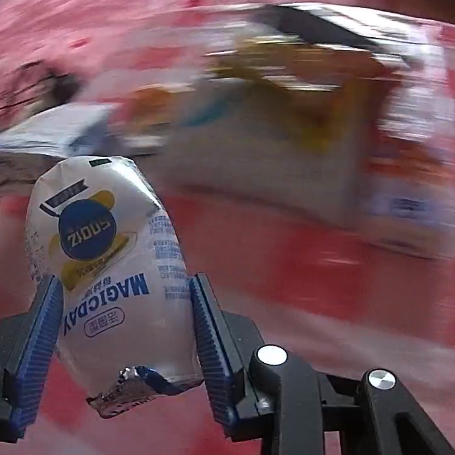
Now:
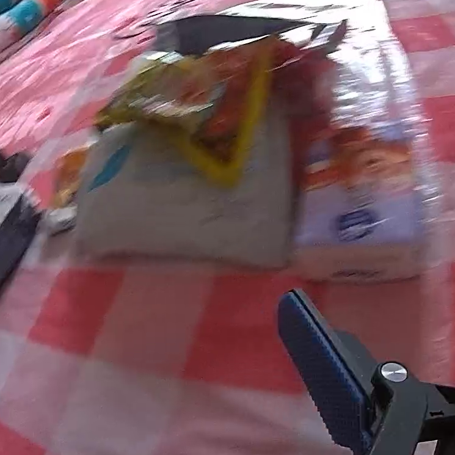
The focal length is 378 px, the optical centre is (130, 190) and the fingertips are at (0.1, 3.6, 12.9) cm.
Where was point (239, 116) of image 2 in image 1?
[339, 105]
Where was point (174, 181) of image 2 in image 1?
[273, 139]
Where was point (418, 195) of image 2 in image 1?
[442, 203]
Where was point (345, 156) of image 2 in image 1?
[401, 159]
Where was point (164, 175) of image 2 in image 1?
[263, 132]
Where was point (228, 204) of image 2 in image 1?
[314, 168]
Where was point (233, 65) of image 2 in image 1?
[343, 64]
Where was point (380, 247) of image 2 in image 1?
[420, 229]
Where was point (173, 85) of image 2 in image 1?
[293, 63]
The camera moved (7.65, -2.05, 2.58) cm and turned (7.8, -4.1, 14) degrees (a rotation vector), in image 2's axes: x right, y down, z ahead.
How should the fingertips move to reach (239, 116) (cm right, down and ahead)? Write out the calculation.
Match in image 1: (339, 105)
Lens distortion: too large to triangulate
Estimated depth ~ 17.8 cm
Right of the camera ~ 5.4 cm
Down from the camera ~ -3.6 cm
Offset = (right, down, depth) - fingertips = (5.4, -3.6, 17.8) - (0.1, 3.6, 12.9) = (5.3, -7.2, 4.9) cm
Is that point where the fingertips would close? no
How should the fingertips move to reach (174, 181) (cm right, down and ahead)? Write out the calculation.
Match in image 1: (273, 139)
Lens distortion: too large to triangulate
Estimated depth ~ 19.9 cm
Right of the camera = (x - centre x) * depth / focal length = (174 - 130) * 19.9 / 378 = 2.3 cm
Down from the camera = (y - centre y) * depth / focal length = (181 - 190) * 19.9 / 378 = -0.5 cm
Offset = (right, down, depth) - fingertips = (2.3, -0.5, 19.9) - (0.1, 3.6, 12.9) = (2.2, -4.1, 7.0) cm
Is that point where the fingertips would close? no
